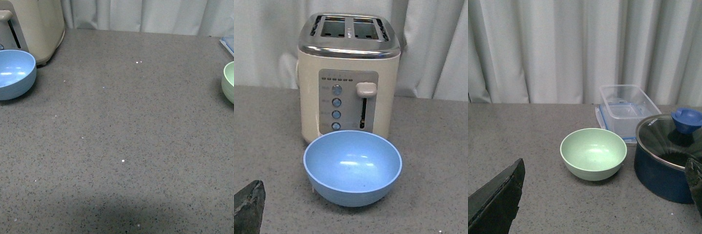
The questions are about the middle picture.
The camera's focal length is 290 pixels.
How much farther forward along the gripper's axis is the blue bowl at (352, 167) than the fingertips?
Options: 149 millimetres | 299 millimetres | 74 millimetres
299 millimetres
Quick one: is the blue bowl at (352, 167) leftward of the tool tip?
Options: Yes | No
Yes
